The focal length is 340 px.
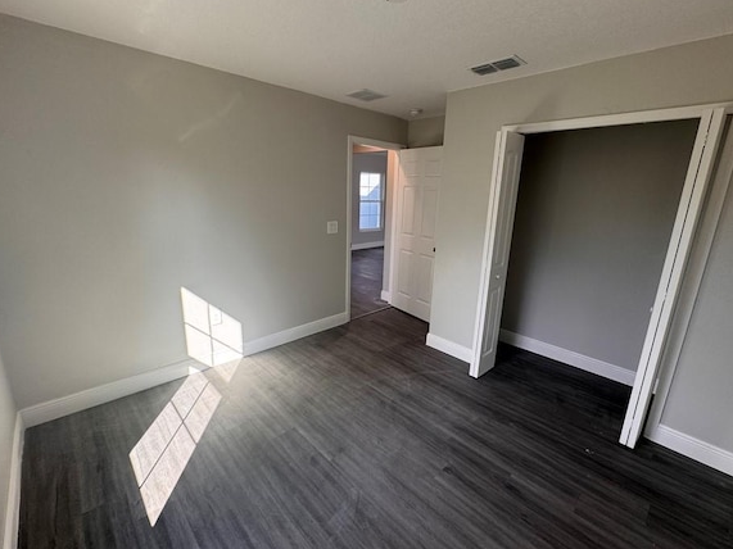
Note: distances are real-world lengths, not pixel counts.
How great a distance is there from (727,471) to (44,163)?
4.80 m

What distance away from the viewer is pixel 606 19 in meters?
1.77

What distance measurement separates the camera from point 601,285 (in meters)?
3.19

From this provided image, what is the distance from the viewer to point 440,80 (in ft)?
9.31

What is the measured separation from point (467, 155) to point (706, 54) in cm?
160

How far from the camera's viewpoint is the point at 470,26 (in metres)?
1.90

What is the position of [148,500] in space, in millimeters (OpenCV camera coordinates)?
(-1196, 1246, 1892)

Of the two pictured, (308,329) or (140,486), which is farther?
(308,329)

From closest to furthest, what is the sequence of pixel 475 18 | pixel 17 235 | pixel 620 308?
pixel 475 18
pixel 17 235
pixel 620 308

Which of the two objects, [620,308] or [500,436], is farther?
[620,308]

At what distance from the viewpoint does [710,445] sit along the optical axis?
7.21ft

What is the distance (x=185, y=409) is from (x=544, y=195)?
381 centimetres

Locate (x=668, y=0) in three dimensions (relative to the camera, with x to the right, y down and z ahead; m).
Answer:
(1.44, -1.31, 1.57)

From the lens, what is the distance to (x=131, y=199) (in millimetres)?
2536

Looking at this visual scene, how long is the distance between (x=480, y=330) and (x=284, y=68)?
2756 mm

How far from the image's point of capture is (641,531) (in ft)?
5.77

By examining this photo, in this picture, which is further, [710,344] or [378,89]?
[378,89]

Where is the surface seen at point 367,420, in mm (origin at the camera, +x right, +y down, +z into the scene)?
(15, 1104, 2567)

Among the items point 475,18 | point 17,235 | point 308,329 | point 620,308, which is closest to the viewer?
point 475,18

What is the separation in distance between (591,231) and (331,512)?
320cm

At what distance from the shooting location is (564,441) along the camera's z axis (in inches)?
94.0

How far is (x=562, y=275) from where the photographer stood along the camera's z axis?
343 centimetres

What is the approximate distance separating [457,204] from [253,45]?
6.93 feet
